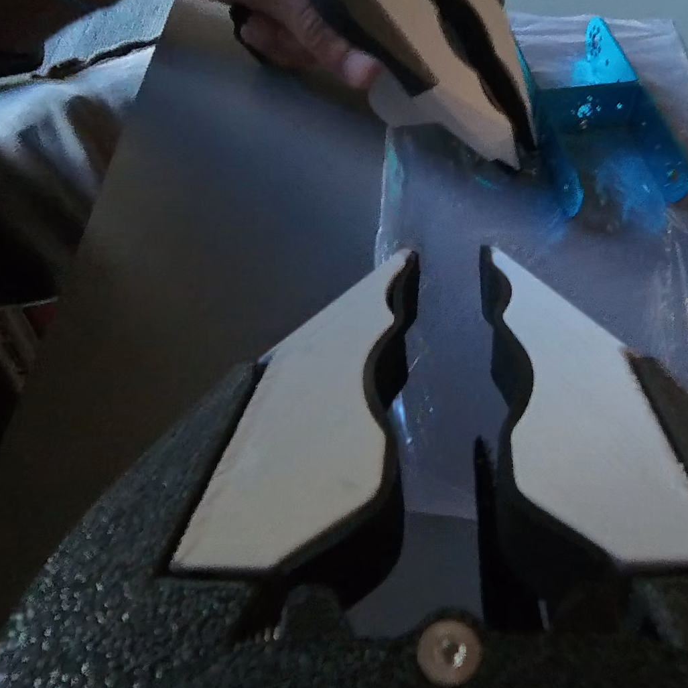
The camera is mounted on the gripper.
From the look of it, the point at 622,170 is 0.24 metres from the camera.
The segment joining the point at 63,13 and the point at 675,371 has a length of 0.36 metres.
Seen from the camera, the point at 5,324 lies further off than the point at 70,412 by about 0.19 metres.
Looking through the camera, the point at 670,684 is about 0.05 metres away.
The real-world distance between the point at 670,684 and the point at 70,412 is approximately 0.22 metres.
